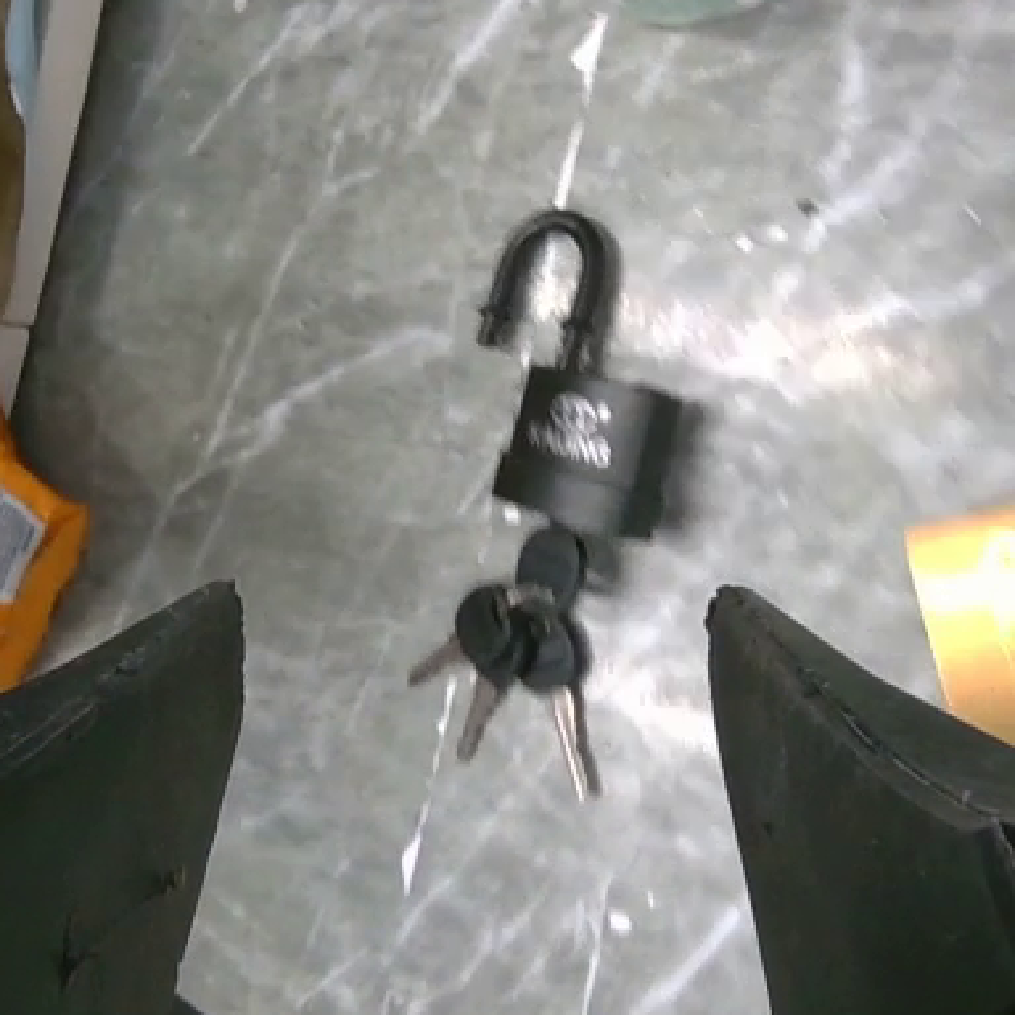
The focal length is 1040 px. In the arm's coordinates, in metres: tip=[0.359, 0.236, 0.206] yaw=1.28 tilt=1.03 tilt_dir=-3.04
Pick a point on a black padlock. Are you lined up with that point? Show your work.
Black padlock: pixel (588, 458)
Where the gripper would land, going straight down: (845, 559)
Gap right in the image: about -0.071 m
Gap up in the image: about 0.031 m
Image right, in the arm's axes = (cos(yaw), sin(yaw)) = (cos(1.28), sin(1.28)) = (0.287, 0.958)
Image up, in the arm's axes = (-sin(yaw), cos(yaw)) = (-0.958, 0.287)
Move = gap right * image right + gap up * image up = -0.071 * (0.287, 0.958) + 0.031 * (-0.958, 0.287) = (-0.050, -0.059) m
Target = tip + move = (0.359, 0.236) + (-0.050, -0.059) = (0.309, 0.177) m
Distance to move = sqrt((-0.050)^2 + (-0.059)^2) = 0.077 m
Lined up (within 0.02 m)? 0.077 >= 0.02, so no
